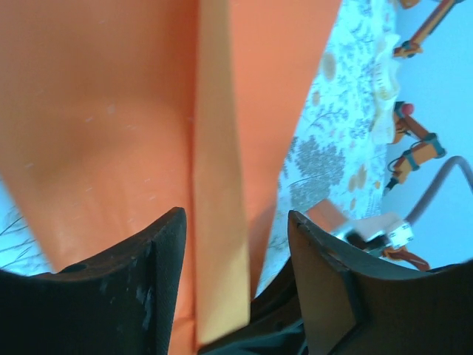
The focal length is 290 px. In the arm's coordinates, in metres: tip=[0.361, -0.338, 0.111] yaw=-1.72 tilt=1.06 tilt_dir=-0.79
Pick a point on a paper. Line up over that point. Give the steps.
Paper: pixel (111, 111)
Going straight down, the gripper lands at: (142, 195)
Gap right in the image: about -0.021 m
Gap up in the image: about 0.060 m
Image right, in the arm's axes = (cos(yaw), sin(yaw)) = (cos(-1.72), sin(-1.72)) = (-0.149, -0.989)
Image up, in the arm's axes = (-sin(yaw), cos(yaw)) = (0.989, -0.149)
Move = gap right * image right + gap up * image up = -0.021 * (-0.149, -0.989) + 0.060 * (0.989, -0.149) = (0.062, 0.012) m
Goal = tip + move = (0.361, -0.338) + (0.062, 0.012) = (0.423, -0.326) m
Length of the move = sqrt(0.062^2 + 0.012^2) = 0.063 m
Already lined up (within 0.02 m)? 0.063 >= 0.02, so no
